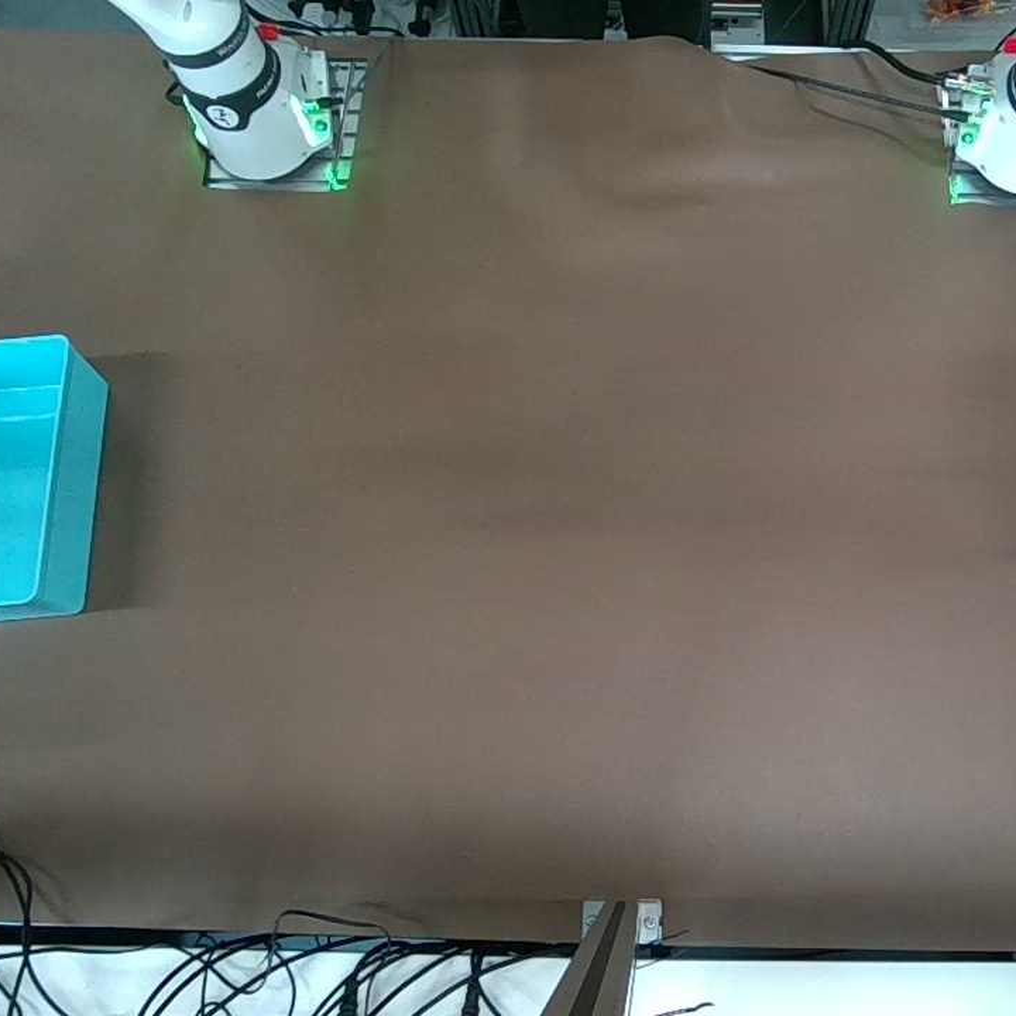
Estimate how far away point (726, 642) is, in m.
1.053
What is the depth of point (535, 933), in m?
0.956
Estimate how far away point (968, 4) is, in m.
2.191
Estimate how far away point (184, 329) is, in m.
1.182
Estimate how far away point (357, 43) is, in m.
1.324
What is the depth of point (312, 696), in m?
1.030
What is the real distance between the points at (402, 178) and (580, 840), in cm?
88.7
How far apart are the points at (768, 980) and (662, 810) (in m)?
0.198
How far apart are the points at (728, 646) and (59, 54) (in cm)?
126.4
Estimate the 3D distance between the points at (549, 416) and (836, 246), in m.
0.445
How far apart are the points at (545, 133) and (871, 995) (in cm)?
112.1
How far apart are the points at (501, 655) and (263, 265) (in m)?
0.617
